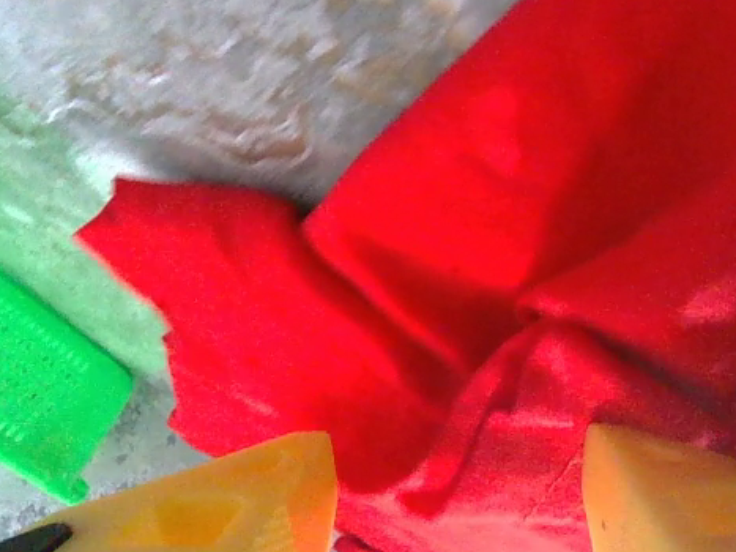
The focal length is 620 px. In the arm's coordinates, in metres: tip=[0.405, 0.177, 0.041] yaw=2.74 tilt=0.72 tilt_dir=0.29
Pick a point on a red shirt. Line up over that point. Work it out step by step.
Red shirt: pixel (656, 160)
Where the gripper would land: (499, 393)
Error right in the picture ≈ 0.010 m
Error up in the picture ≈ 0.048 m
Picture right, in the arm's axes = (cos(yaw), sin(yaw)) = (cos(2.74), sin(2.74)) = (-0.920, 0.391)
Picture up, in the arm's axes = (-sin(yaw), cos(yaw)) = (-0.391, -0.920)
Move = error right × picture right + error up × picture up = 0.010 × (-0.920, 0.391) + 0.048 × (-0.391, -0.920) = (-0.028, -0.040) m
New position = tip + move = (0.405, 0.177) + (-0.028, -0.040) = (0.377, 0.137) m
Distance to move = √((-0.028)² + (-0.040)²) = 0.049 m
Lined up to begin with (within 0.02 m)? 0.049 ≥ 0.02, so no
